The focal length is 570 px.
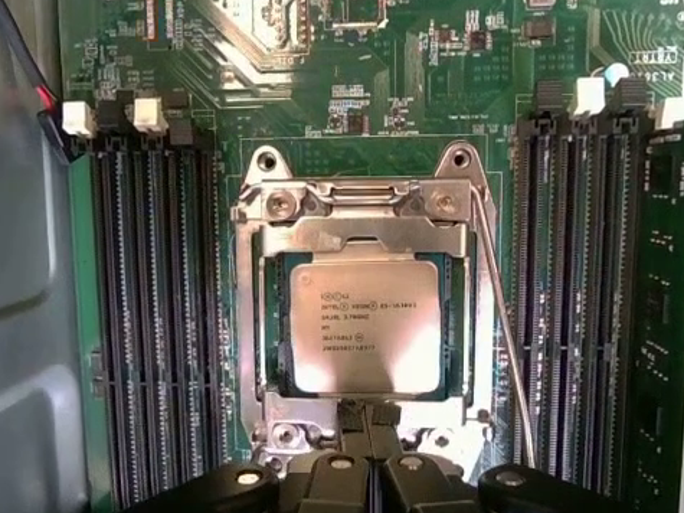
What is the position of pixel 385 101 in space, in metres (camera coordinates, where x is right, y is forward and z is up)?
(0.012, 0.163, 0.044)

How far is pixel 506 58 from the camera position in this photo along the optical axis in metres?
0.160

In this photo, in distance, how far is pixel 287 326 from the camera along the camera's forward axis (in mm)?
166

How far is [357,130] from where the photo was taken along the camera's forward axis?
0.164m

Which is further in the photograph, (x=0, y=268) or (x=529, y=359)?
(x=529, y=359)

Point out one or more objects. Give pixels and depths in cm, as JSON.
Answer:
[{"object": "thin lever", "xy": [506, 327], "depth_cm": 16.7}, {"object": "green board", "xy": [435, 46], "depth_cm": 16.1}]

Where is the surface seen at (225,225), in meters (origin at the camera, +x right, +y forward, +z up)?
(-0.035, 0.169, 0.009)

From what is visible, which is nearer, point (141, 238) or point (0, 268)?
point (0, 268)

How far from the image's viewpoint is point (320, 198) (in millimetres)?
162

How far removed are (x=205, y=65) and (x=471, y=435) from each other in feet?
0.444

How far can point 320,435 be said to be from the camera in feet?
0.559

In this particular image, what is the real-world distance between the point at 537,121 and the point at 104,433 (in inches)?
6.30

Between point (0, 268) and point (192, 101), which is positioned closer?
point (0, 268)

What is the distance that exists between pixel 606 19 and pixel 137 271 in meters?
0.152

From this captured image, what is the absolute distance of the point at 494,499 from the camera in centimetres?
10.0

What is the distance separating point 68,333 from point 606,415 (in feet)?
0.541

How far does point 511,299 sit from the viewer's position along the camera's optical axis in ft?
0.545

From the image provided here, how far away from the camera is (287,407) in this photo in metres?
0.166
